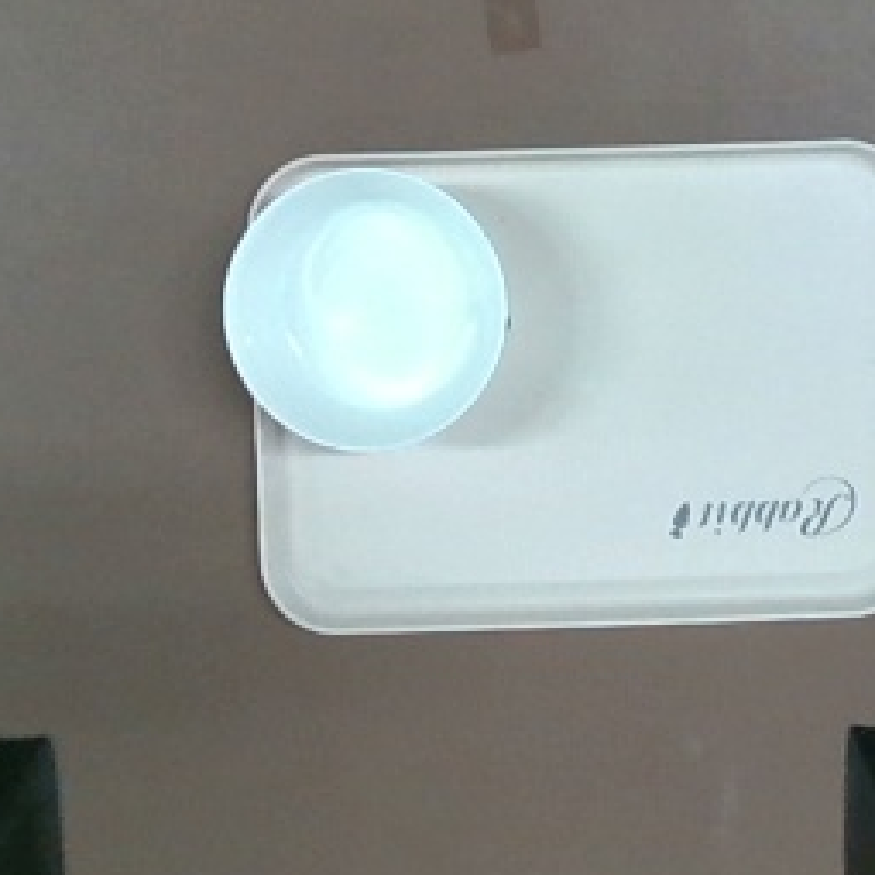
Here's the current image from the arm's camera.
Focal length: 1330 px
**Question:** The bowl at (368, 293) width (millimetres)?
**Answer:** Close to 122 millimetres.

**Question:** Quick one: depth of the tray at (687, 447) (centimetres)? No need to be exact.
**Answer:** Depth: 61 centimetres.

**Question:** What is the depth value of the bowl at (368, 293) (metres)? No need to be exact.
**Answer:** Close to 0.60 metres.

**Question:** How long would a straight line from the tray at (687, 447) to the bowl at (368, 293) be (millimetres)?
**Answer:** It comes to 163 millimetres.

